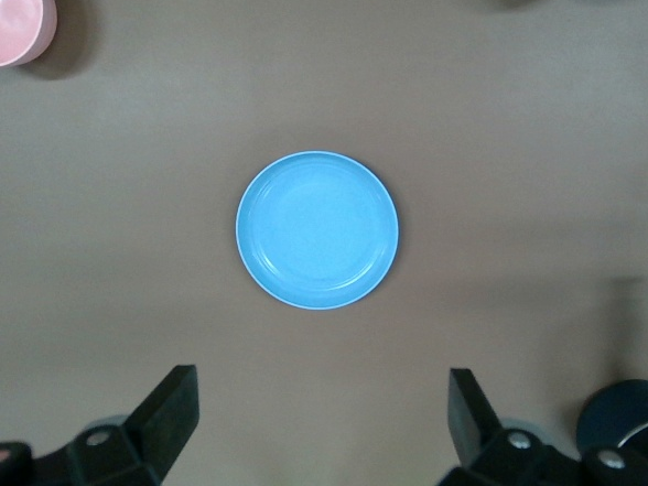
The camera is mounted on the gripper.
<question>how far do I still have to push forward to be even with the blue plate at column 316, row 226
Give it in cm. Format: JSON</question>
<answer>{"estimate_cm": 38.3}</answer>
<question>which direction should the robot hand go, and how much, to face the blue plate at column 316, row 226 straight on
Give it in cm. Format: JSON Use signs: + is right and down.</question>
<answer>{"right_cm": -3.5, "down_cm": -1.1}</answer>
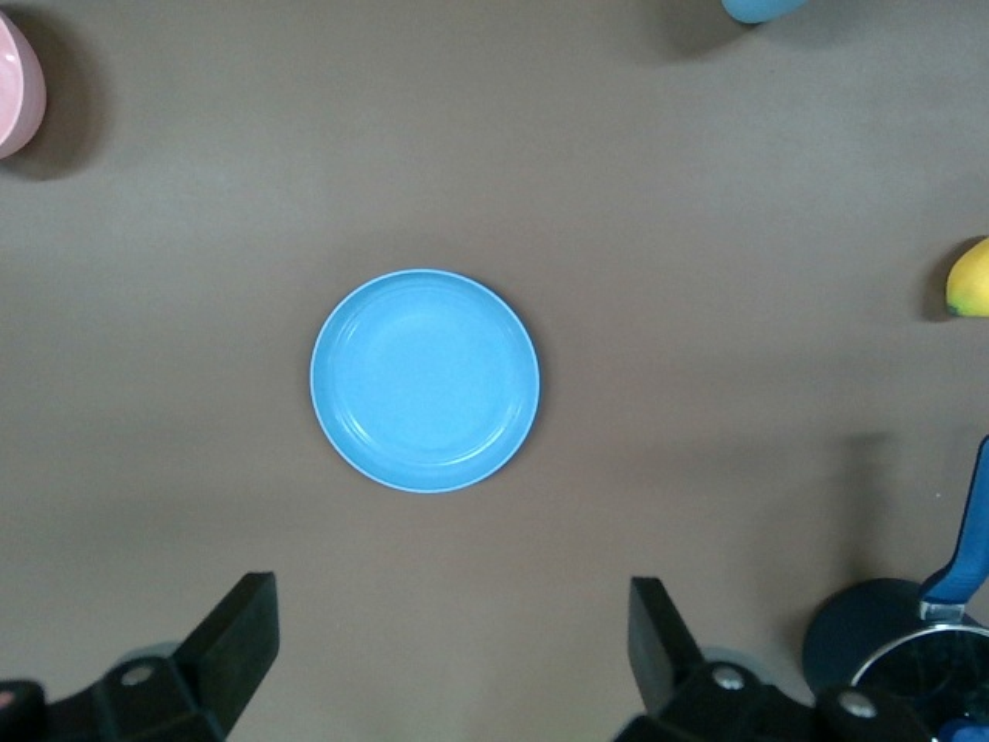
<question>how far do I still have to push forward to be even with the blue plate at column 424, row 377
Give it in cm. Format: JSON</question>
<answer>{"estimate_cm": 38.0}</answer>
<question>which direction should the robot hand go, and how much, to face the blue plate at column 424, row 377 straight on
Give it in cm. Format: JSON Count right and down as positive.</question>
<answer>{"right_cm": -5.2, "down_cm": -1.2}</answer>
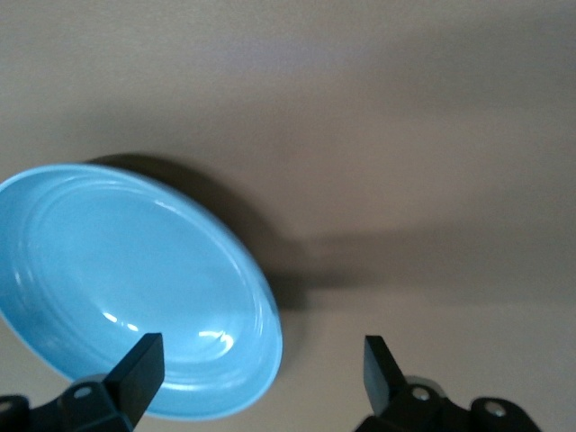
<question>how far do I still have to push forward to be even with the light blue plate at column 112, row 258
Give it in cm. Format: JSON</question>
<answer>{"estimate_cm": 6.1}</answer>
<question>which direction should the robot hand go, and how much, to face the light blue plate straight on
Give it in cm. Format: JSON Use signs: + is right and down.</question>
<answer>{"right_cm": -10.1, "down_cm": -2.7}</answer>
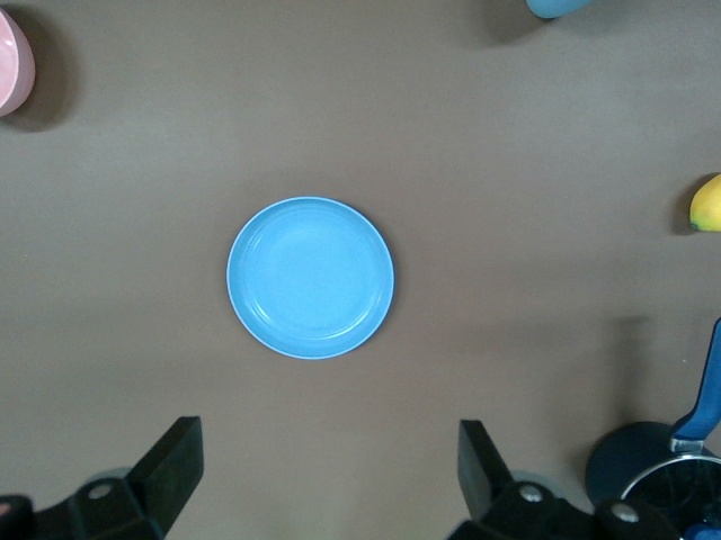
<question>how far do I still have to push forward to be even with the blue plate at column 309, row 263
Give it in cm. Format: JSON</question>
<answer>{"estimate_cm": 37.9}</answer>
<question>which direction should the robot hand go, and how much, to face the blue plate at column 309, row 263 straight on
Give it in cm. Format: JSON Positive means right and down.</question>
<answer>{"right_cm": -5.2, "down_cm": -2.6}</answer>
